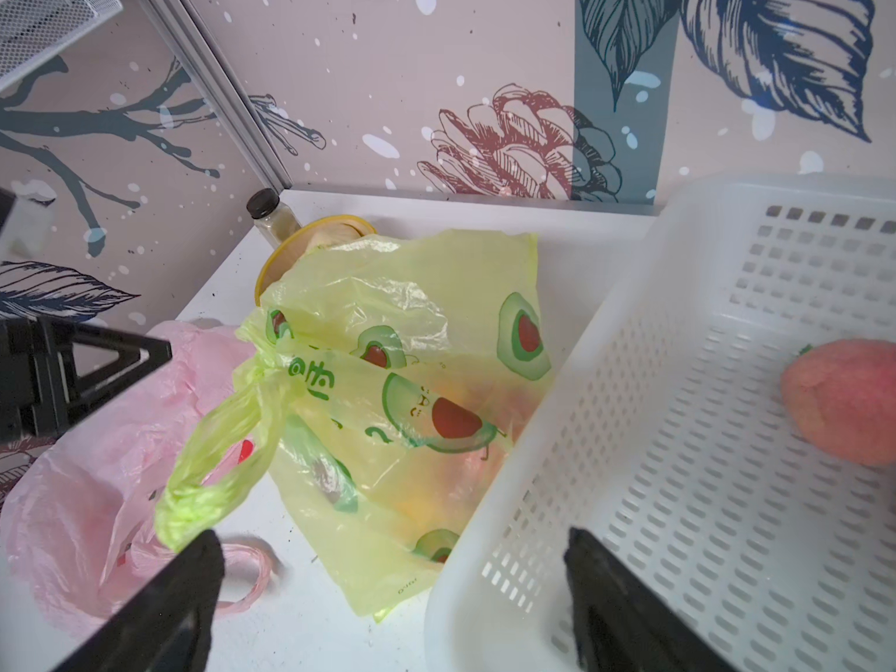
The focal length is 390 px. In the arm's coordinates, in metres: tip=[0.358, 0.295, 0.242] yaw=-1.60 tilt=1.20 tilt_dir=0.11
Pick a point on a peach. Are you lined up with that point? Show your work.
Peach: at (849, 396)
Going straight down, the gripper lands at: (490, 624)
Gap right in the picture ≈ 0.210 m
Gap up in the picture ≈ 0.091 m
Picture right, in the arm's axes = (cos(yaw), sin(yaw)) = (cos(-1.60), sin(-1.60)) = (-0.029, -1.000)
Picture up, in the arm's axes = (-sin(yaw), cos(yaw)) = (1.000, -0.029)
Move = gap right × picture right + gap up × picture up = 0.210 × (-0.029, -1.000) + 0.091 × (1.000, -0.029) = (0.085, -0.213) m
New position = tip + move = (0.358, 0.295) + (0.085, -0.213) = (0.443, 0.082) m
Distance to move = √(0.085² + (-0.213)²) = 0.229 m
Lined up (within 0.02 m)? 0.229 ≥ 0.02, so no
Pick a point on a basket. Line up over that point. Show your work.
Basket: at (767, 534)
Going straight down, the gripper lands at: (490, 624)
Gap right in the picture ≈ 0.164 m
Gap up in the picture ≈ 0.043 m
Picture right, in the arm's axes = (cos(yaw), sin(yaw)) = (cos(-1.60), sin(-1.60)) = (-0.029, -1.000)
Picture up, in the arm's axes = (-sin(yaw), cos(yaw)) = (1.000, -0.029)
Move = gap right × picture right + gap up × picture up = 0.164 × (-0.029, -1.000) + 0.043 × (1.000, -0.029) = (0.038, -0.165) m
New position = tip + move = (0.358, 0.295) + (0.038, -0.165) = (0.396, 0.130) m
Distance to move = √(0.038² + (-0.165)²) = 0.169 m
Already lined up (within 0.02 m)? 0.169 ≥ 0.02, so no
